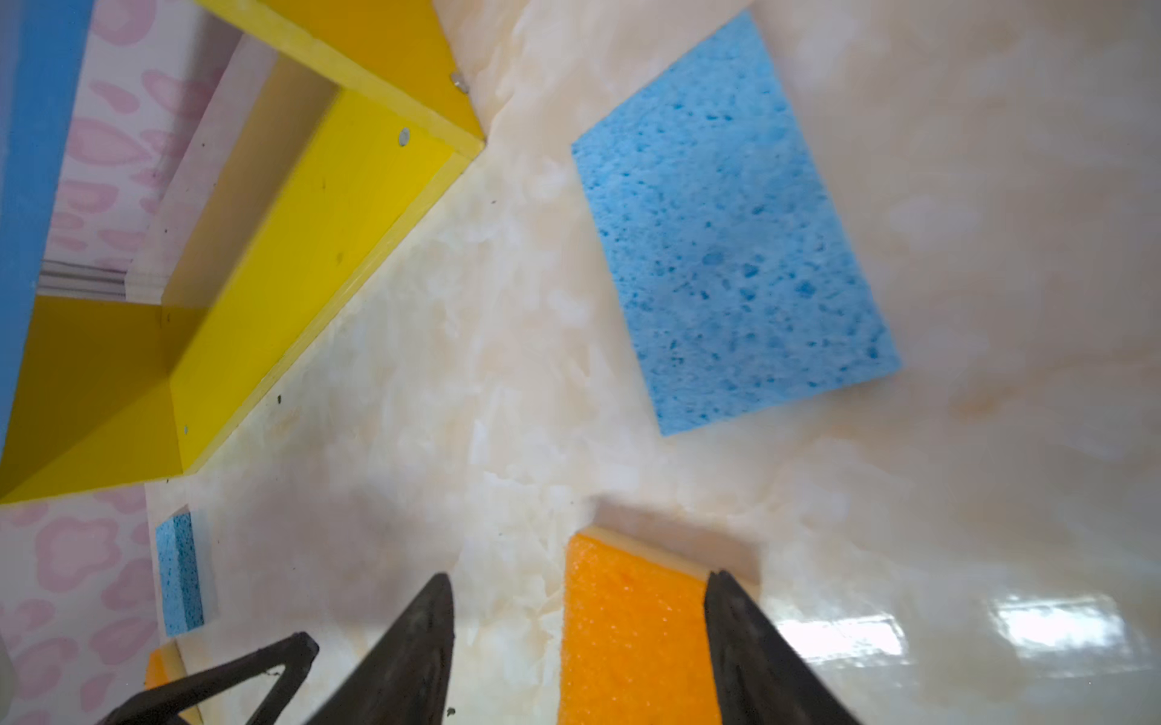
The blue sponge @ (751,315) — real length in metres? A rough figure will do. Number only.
0.12
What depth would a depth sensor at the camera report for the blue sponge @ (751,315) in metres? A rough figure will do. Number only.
0.13
